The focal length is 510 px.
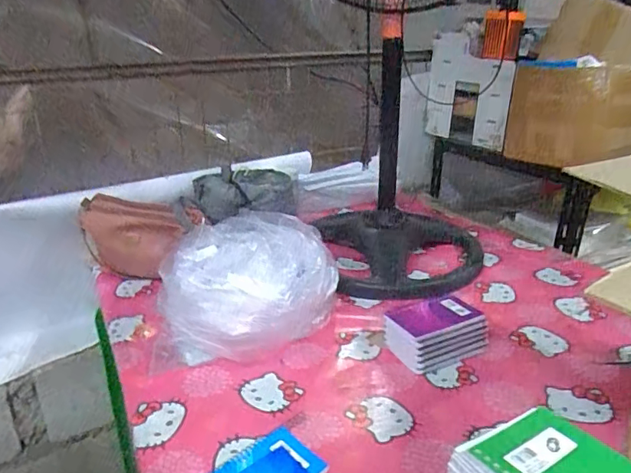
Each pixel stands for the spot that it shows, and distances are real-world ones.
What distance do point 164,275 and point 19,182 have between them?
49.9 cm

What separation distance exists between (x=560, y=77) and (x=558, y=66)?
2.5 centimetres

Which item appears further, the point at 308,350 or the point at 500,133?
the point at 500,133

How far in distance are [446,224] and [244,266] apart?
0.58 metres

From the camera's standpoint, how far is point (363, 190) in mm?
1299

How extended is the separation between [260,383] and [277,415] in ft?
0.23

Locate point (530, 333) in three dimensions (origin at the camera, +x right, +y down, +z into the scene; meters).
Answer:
(0.347, 0.157, 0.819)

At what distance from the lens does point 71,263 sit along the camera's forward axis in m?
1.02

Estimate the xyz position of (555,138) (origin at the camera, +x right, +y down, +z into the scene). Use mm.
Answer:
(567, -232, 1198)

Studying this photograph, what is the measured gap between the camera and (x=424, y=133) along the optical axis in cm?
143.6

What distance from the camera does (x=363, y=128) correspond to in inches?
51.99

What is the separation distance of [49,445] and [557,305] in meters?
1.09

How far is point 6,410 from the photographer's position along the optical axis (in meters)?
1.07

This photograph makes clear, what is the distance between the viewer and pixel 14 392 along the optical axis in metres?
1.07

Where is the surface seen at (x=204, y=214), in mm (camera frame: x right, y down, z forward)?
(-208, -42, 960)

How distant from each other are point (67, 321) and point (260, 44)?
1128mm

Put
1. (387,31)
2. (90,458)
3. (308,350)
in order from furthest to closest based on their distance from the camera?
(90,458), (387,31), (308,350)

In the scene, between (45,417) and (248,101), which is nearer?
(45,417)

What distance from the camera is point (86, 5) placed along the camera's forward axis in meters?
1.36

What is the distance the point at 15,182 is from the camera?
1061mm

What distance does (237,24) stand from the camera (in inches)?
68.77

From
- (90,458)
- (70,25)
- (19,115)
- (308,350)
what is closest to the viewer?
(308,350)
